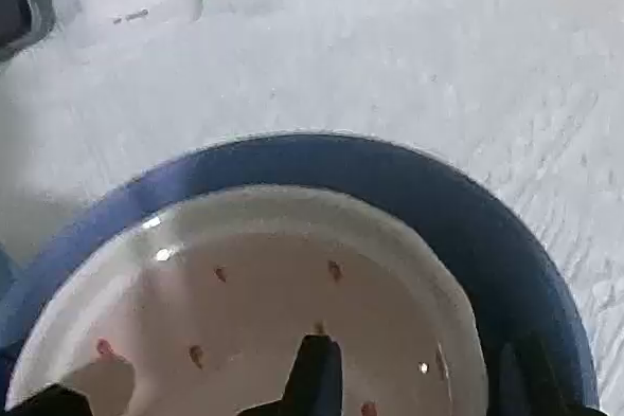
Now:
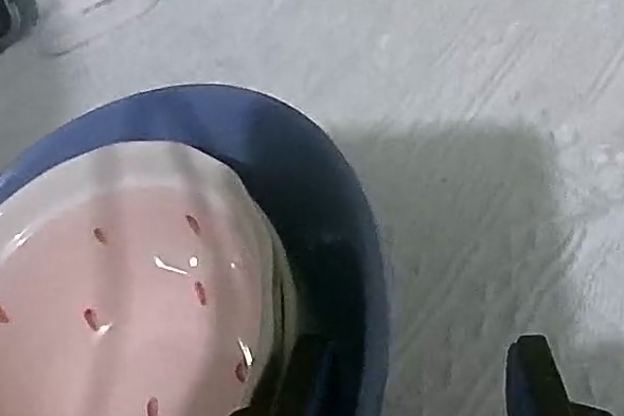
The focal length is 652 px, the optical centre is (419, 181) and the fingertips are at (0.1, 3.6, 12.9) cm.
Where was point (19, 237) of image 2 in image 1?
[133, 275]
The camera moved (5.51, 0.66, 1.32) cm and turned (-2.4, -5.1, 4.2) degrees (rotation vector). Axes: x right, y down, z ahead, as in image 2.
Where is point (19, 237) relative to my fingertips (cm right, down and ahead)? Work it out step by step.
In image 1: (133, 275)
Lens distortion: too large to triangulate
Depth ≈ 16.4 cm
Right of the camera ≈ -11.7 cm
Down from the camera ≈ 1.6 cm
Offset = (right, down, depth) - fingertips = (-11.7, 1.6, 16.4) - (0.1, 3.6, 12.9) = (-11.8, -2.0, 3.5) cm
Would the fingertips close on that exact spot? no
